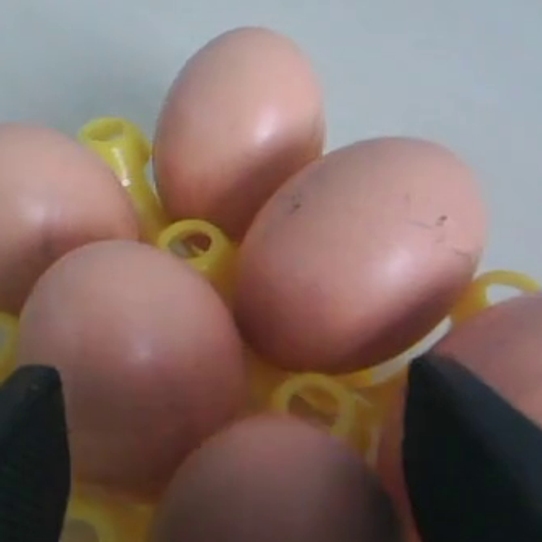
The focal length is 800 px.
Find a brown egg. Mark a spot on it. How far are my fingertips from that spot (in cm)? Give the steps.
Where the fingertips would meet: pixel (233, 419), depth ~ 12.0 cm
Brown egg: pixel (243, 114), depth ~ 18.5 cm
Forward = object depth - fingertip depth = 18.5 - 12.0 = 6.5 cm
Right of the fingertips ~ 0.3 cm
Down from the fingertips ~ -5.3 cm
Total distance = sqrt(forward**2 + right**2 + down**2) = sqrt(6.5**2 + 0.3**2 + (-5.3)**2) = 8.4 cm
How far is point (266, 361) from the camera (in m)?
0.162
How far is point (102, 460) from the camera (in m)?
0.136
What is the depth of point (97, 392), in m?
0.134
